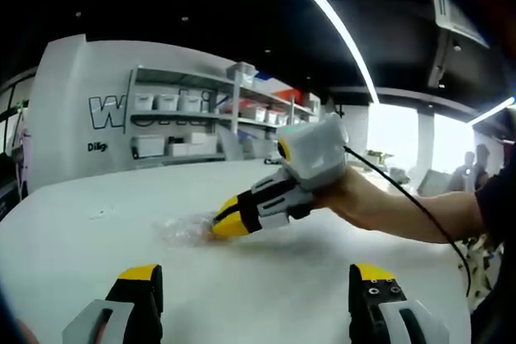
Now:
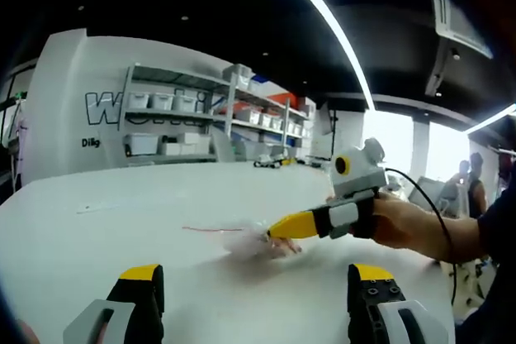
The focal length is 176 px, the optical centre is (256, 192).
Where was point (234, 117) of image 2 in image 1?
[239, 115]
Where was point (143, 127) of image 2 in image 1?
[149, 129]
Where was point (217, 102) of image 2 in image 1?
[222, 100]
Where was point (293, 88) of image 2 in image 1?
[297, 84]
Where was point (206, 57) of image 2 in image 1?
[209, 57]
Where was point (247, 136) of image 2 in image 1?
[253, 134]
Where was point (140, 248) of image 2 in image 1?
[164, 251]
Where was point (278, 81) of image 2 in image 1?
[282, 78]
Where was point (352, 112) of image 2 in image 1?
[357, 105]
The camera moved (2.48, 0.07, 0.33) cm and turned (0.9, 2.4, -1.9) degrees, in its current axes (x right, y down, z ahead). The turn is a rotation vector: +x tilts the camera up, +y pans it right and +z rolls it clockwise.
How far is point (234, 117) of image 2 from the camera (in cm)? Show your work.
In image 1: (239, 115)
Lens distortion: too large to triangulate
Depth by eye ≈ 307.2 cm
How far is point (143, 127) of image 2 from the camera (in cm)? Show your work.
In image 1: (149, 129)
Lens distortion: too large to triangulate
Depth by eye ≈ 213.7 cm
